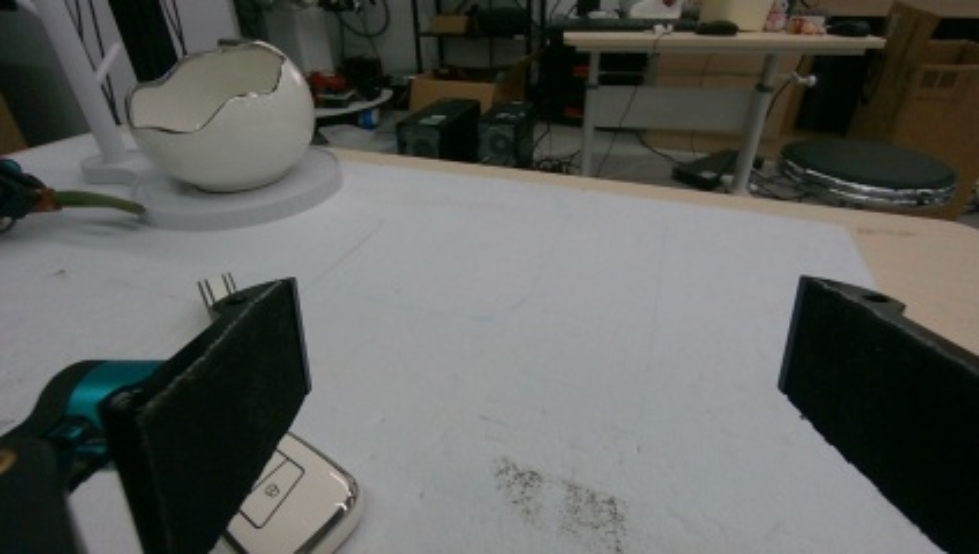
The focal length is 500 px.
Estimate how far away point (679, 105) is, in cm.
180.0
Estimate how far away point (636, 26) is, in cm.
137.3
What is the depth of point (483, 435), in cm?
20.8
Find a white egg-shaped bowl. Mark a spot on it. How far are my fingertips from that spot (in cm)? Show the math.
Where the fingertips would meet: at (529, 305), depth ~ 11.2 cm
White egg-shaped bowl: at (222, 121), depth ~ 34.9 cm
Ahead = object depth - fingertip depth = 34.9 - 11.2 = 23.7 cm
Right of the fingertips ~ -19.6 cm
Down from the fingertips ~ -11.5 cm
Total distance = sqrt(ahead**2 + right**2 + down**2) = sqrt(23.7**2 + (-19.6)**2 + (-11.5)**2) = 32.8 cm
